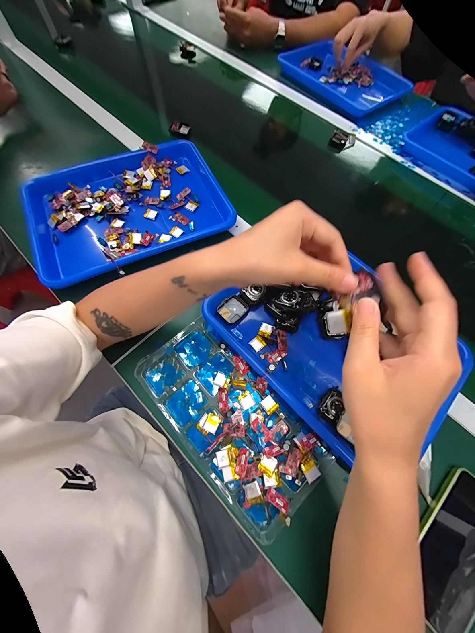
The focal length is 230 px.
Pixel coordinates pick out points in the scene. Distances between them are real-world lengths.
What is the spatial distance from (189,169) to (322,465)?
56.3cm

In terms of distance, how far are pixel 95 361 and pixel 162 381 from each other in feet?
0.293

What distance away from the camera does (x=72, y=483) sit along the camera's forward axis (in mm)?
185

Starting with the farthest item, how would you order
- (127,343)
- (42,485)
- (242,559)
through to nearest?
(242,559), (127,343), (42,485)

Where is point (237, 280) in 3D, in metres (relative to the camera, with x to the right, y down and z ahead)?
(0.000, -0.031, 0.193)

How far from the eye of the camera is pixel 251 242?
180 millimetres

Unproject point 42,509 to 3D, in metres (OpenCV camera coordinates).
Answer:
(-0.141, 0.139, 0.163)

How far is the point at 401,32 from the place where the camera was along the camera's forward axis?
64.7 centimetres

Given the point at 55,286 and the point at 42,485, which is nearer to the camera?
the point at 42,485

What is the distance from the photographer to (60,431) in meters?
0.224

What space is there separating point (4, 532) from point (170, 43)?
4.603ft

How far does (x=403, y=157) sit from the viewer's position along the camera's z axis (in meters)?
0.524

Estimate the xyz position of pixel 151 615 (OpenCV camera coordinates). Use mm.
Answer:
(-66, 228, 172)

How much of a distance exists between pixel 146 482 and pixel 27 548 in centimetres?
12.2

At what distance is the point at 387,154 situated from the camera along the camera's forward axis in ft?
1.724

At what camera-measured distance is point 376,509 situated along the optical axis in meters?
0.159

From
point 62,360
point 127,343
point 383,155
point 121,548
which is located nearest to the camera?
point 121,548

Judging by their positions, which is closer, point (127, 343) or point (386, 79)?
point (127, 343)

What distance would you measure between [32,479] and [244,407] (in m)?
0.209

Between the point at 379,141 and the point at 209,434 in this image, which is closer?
the point at 209,434

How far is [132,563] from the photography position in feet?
0.615

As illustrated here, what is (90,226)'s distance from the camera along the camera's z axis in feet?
1.344

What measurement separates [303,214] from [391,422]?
0.160 m
